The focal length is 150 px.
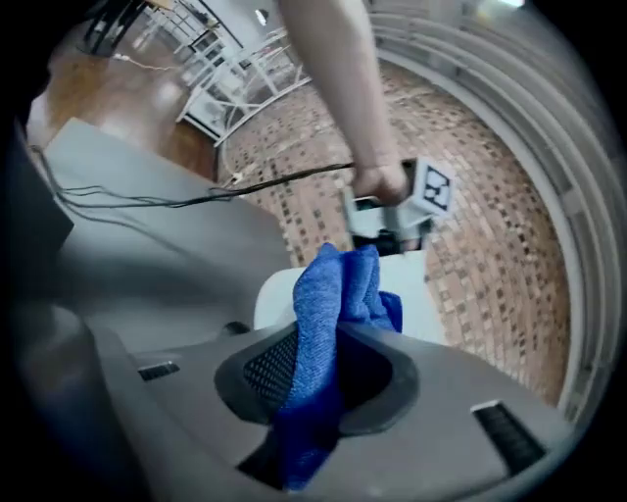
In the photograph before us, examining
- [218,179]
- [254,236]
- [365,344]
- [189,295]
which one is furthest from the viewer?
[218,179]

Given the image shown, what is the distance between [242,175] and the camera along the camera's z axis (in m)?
1.13

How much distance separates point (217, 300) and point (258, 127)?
1.69 meters

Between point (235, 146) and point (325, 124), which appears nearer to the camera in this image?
point (325, 124)

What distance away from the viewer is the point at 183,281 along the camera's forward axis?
0.23 metres

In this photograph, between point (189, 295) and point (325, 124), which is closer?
point (189, 295)

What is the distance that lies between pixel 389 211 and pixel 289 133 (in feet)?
4.20

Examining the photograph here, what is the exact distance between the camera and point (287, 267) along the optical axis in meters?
0.63

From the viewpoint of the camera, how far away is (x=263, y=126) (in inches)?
47.16

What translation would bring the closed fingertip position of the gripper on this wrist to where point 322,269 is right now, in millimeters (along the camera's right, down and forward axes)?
(13, -37, 0)

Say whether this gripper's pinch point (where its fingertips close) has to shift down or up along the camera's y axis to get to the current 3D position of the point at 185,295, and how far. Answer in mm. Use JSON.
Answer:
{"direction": "down", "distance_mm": 38}

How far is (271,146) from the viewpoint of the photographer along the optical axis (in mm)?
1075

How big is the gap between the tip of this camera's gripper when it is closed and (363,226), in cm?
12.7

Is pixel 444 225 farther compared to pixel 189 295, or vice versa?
pixel 444 225

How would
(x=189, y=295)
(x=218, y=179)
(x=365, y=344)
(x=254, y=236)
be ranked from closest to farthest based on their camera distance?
1. (x=365, y=344)
2. (x=189, y=295)
3. (x=254, y=236)
4. (x=218, y=179)

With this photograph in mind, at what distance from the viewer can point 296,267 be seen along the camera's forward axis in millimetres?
813

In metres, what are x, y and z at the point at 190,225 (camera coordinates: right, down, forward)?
(-0.288, -0.053, 0.284)

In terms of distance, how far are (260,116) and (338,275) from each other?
6.563 ft

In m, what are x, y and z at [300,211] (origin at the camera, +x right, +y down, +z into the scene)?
(-0.082, -0.216, 0.862)

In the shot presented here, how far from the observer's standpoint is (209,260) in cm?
30.3

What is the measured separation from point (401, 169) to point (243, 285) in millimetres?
424

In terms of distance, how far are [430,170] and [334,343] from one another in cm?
21.3

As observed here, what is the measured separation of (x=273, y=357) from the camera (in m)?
0.07

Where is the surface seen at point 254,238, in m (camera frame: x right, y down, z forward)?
(-0.209, -0.031, 0.494)

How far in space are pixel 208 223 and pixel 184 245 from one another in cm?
10.1

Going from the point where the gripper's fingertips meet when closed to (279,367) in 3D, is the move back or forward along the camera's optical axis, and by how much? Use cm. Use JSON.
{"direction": "back", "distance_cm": 3.0}

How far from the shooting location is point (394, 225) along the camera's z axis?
16.4 cm
